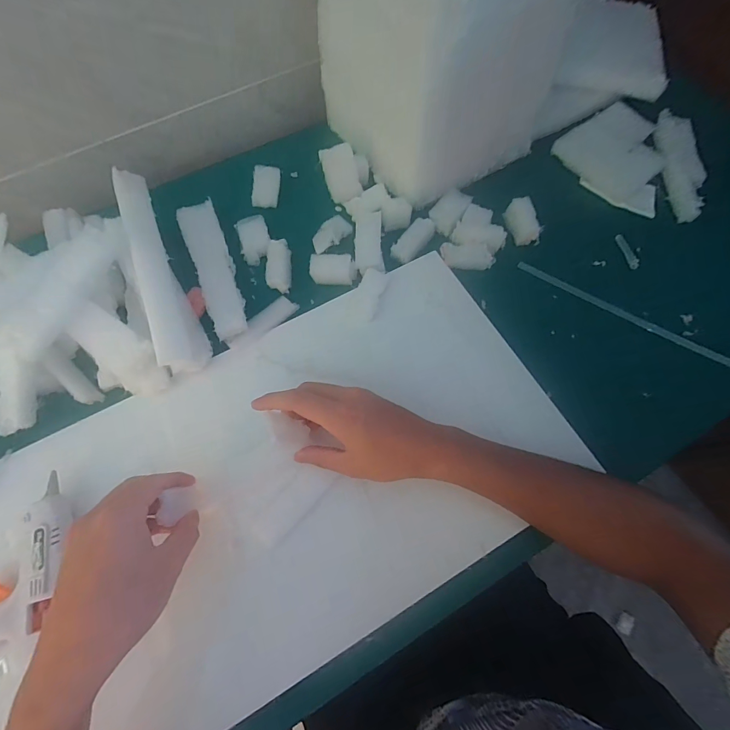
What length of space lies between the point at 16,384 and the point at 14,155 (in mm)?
276

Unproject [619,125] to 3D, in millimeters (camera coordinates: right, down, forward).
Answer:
(345, -325, 502)

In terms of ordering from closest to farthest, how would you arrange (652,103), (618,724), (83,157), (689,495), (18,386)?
(18,386) → (618,724) → (83,157) → (652,103) → (689,495)

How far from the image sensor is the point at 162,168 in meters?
0.515

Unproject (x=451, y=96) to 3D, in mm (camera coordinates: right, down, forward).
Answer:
(86, -269, 371)

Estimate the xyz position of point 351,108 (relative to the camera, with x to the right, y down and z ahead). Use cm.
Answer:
(-1.7, -32.0, 46.2)

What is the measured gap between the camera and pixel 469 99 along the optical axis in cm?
38.6

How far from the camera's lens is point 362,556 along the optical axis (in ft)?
1.117

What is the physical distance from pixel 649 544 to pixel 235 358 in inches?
15.88

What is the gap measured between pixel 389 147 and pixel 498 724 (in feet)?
1.978

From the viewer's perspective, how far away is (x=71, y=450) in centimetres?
36.4

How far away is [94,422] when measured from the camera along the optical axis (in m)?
0.372

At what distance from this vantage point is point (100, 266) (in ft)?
1.210

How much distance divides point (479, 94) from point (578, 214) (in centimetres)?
21.5

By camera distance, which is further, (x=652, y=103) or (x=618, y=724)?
(x=652, y=103)

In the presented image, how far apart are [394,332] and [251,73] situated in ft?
1.318

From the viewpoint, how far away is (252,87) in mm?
520

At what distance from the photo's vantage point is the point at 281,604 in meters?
0.325

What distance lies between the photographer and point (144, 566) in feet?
0.804

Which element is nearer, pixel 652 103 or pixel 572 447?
pixel 572 447

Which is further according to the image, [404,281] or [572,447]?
[404,281]

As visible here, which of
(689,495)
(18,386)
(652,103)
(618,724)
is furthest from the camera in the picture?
(689,495)

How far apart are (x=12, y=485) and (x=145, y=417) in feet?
0.425
